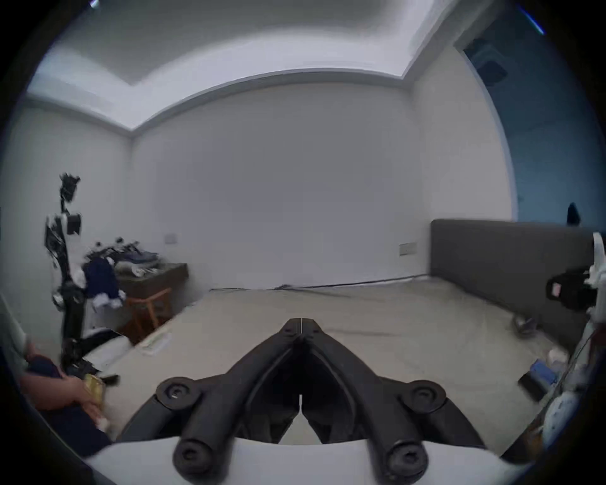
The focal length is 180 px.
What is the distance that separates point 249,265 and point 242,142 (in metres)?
1.048

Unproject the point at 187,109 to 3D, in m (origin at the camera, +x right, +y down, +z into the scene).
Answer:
(-1.203, -1.395, 1.259)

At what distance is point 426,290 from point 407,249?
423 millimetres

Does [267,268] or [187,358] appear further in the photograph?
[267,268]

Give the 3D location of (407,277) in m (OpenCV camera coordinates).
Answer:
(0.919, 0.298, 1.392)

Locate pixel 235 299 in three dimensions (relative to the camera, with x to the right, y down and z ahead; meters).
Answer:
(-0.495, 0.411, 1.219)

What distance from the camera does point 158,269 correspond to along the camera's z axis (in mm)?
1196

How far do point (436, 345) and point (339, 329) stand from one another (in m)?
0.463

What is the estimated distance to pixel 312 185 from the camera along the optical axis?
4.413ft

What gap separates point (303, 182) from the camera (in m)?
1.344

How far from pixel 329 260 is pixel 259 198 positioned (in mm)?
741

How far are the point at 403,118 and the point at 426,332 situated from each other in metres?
1.708

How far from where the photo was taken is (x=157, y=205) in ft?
4.560

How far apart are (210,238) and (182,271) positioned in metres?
0.408

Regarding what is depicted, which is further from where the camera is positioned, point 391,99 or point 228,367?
point 391,99

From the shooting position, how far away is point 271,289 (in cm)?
142.8

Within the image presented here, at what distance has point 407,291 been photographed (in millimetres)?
1114

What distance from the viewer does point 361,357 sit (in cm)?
58.2

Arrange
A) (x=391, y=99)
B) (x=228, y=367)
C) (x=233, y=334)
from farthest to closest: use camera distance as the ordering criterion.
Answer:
(x=391, y=99)
(x=233, y=334)
(x=228, y=367)

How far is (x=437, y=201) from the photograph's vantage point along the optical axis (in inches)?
49.00

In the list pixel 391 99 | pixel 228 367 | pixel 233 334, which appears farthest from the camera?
pixel 391 99

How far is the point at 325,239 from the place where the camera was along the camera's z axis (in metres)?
1.393
